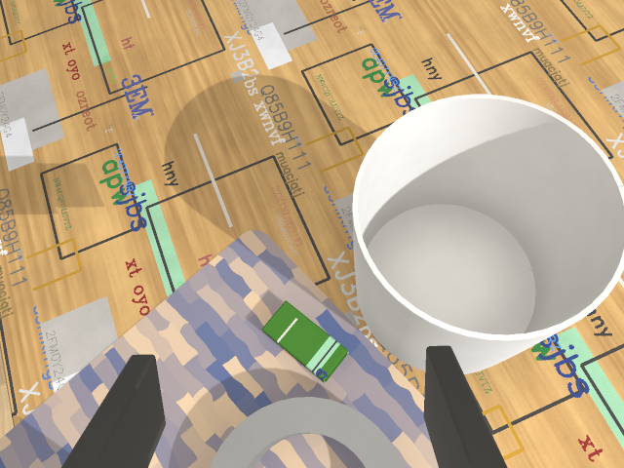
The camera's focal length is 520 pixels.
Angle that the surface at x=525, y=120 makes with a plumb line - 0 deg
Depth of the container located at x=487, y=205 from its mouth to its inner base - 113 mm
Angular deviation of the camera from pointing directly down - 23 deg
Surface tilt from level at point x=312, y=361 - 1 deg
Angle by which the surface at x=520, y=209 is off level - 89 deg
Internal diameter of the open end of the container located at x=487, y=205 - 113 mm
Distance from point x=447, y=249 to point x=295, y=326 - 110 mm
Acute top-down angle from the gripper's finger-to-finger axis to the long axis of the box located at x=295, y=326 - 41 deg
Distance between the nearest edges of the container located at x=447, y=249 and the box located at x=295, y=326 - 19 mm
